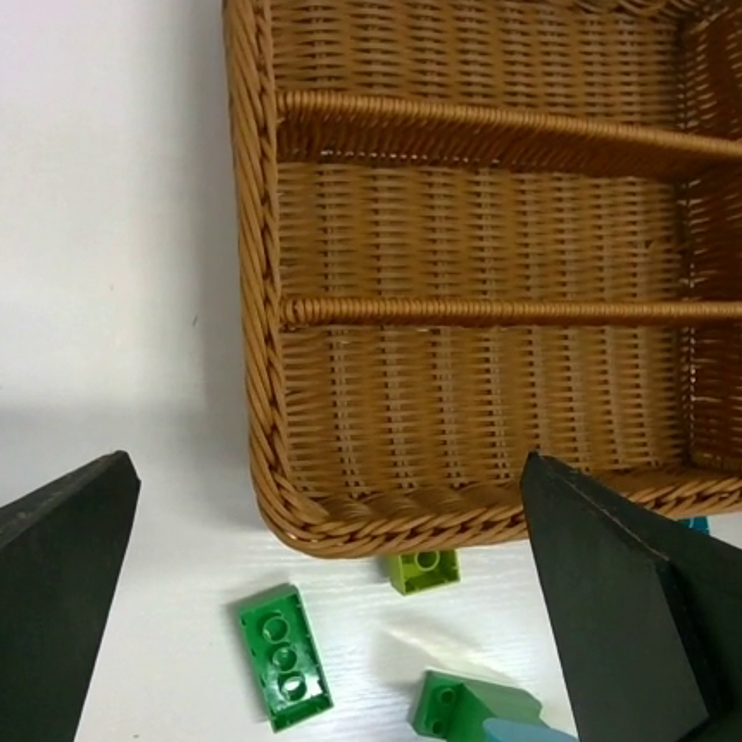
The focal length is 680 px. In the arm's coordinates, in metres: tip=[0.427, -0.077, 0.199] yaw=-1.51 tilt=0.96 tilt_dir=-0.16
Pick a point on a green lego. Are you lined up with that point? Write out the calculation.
Green lego: pixel (287, 666)
Spot straight below the gripper: (226, 445)
Error right in the picture ≈ 0.029 m
Error up in the picture ≈ -0.109 m
Picture right, in the arm's axes = (cos(yaw), sin(yaw)) = (cos(-1.51), sin(-1.51)) = (0.061, -0.998)
Picture up, in the arm's axes = (-sin(yaw), cos(yaw)) = (0.998, 0.061)
Move = error right × picture right + error up × picture up = 0.029 × (0.061, -0.998) + (-0.109) × (0.998, 0.061) = (-0.107, -0.036) m
Goal = tip + move = (0.427, -0.077) + (-0.107, -0.036) = (0.320, -0.113) m
Distance to move = √((-0.107)² + (-0.036)²) = 0.113 m
Lined up (within 0.02 m)? 0.113 ≥ 0.02, so no
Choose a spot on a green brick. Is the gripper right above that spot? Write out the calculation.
Green brick: pixel (456, 706)
Spot straight below the gripper: (226, 445)
Error right in the picture ≈ 0.120 m
Error up in the picture ≈ -0.140 m
Picture right, in the arm's axes = (cos(yaw), sin(yaw)) = (cos(-1.51), sin(-1.51)) = (0.061, -0.998)
Picture up, in the arm's axes = (-sin(yaw), cos(yaw)) = (0.998, 0.061)
Move = error right × picture right + error up × picture up = 0.120 × (0.061, -0.998) + (-0.140) × (0.998, 0.061) = (-0.132, -0.128) m
Goal = tip + move = (0.427, -0.077) + (-0.132, -0.128) = (0.295, -0.205) m
Distance to move = √((-0.132)² + (-0.128)²) = 0.184 m
Lined up (within 0.02 m)? 0.184 ≥ 0.02, so no
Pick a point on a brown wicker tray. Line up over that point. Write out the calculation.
Brown wicker tray: pixel (570, 214)
Spot straight below the gripper: (226, 445)
Error right in the picture ≈ 0.188 m
Error up in the picture ≈ 0.125 m
Picture right, in the arm's axes = (cos(yaw), sin(yaw)) = (cos(-1.51), sin(-1.51)) = (0.061, -0.998)
Picture up, in the arm's axes = (-sin(yaw), cos(yaw)) = (0.998, 0.061)
Move = error right × picture right + error up × picture up = 0.188 × (0.061, -0.998) + 0.125 × (0.998, 0.061) = (0.136, -0.180) m
Goal = tip + move = (0.427, -0.077) + (0.136, -0.180) = (0.563, -0.257) m
Distance to move = √(0.136² + (-0.180)²) = 0.226 m
Already lined up (within 0.02 m)? 0.226 ≥ 0.02, so no
